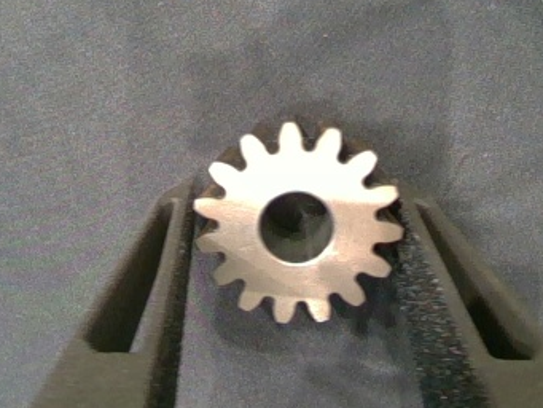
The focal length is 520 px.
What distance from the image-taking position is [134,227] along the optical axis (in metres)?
0.131

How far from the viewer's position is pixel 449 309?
0.085 m

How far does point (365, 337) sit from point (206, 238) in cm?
5.4

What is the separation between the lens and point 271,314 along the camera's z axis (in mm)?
136

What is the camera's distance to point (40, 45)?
12.1cm

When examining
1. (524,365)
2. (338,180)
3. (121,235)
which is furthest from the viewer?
(121,235)

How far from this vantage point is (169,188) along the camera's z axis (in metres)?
0.128

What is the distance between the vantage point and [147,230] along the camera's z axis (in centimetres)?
10.2

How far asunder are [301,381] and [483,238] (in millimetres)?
60

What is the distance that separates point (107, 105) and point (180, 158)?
0.072 feet

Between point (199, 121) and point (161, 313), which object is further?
point (199, 121)

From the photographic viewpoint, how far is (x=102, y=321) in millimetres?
80

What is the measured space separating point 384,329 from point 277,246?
0.041 meters

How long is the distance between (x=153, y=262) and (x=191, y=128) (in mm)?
39

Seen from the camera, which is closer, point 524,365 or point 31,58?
point 524,365

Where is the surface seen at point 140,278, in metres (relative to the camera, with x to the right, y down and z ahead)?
(-0.024, 0.014, 0.094)

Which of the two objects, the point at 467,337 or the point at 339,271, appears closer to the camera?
the point at 467,337

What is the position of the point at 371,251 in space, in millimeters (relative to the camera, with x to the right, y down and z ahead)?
(21, 10, 113)

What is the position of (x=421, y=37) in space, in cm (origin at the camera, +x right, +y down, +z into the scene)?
(3.3, -3.7, 11.9)

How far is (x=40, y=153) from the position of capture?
12.7 cm

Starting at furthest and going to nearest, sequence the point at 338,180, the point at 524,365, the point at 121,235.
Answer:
the point at 121,235
the point at 338,180
the point at 524,365

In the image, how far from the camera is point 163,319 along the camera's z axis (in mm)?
80

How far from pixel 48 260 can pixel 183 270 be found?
0.056 meters
